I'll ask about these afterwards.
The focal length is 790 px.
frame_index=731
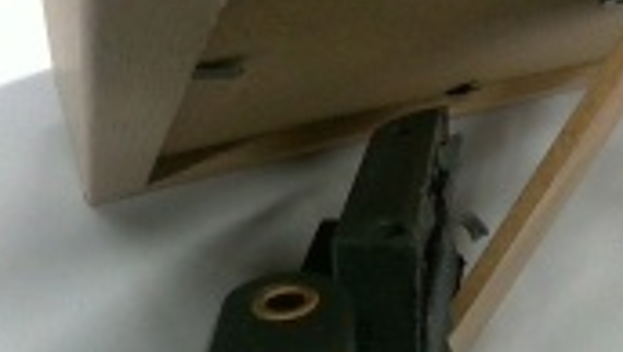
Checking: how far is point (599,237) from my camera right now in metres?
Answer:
0.156 metres or so.
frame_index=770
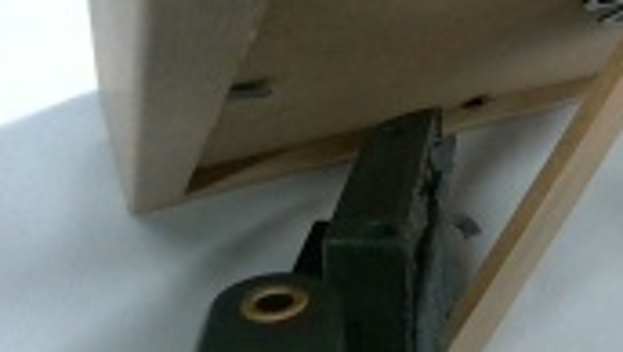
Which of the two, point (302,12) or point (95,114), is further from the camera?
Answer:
It would be point (95,114).
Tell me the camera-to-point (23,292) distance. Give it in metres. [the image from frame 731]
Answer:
Around 0.139 metres.
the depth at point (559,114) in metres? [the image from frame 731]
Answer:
0.172 metres, roughly.
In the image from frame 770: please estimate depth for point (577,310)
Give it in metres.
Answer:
Somewhere near 0.154 metres.
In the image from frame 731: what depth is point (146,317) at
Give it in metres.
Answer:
0.139 metres.
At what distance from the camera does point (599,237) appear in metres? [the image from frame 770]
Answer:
Depth: 0.163 metres.
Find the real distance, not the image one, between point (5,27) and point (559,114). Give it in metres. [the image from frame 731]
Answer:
Best guess: 0.114 metres.
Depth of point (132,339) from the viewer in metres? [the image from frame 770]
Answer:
Maybe 0.146 metres.
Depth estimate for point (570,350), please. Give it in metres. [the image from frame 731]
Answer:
Estimated at 0.143 metres.
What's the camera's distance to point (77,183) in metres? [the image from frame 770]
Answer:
It's about 0.162 metres away.
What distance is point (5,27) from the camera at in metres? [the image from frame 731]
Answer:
It's about 0.165 metres away.
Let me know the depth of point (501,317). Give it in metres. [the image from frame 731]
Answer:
About 0.145 metres.
